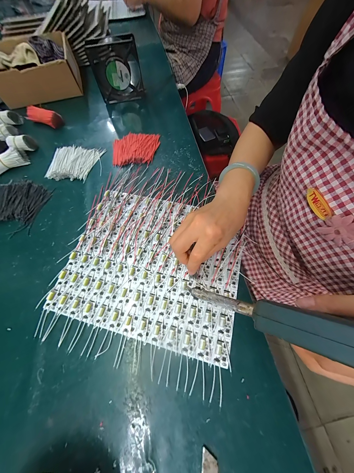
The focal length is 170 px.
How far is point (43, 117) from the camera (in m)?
0.43
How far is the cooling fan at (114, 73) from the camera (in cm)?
45.0
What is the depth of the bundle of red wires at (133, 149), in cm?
40.7
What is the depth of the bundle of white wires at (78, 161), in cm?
39.8
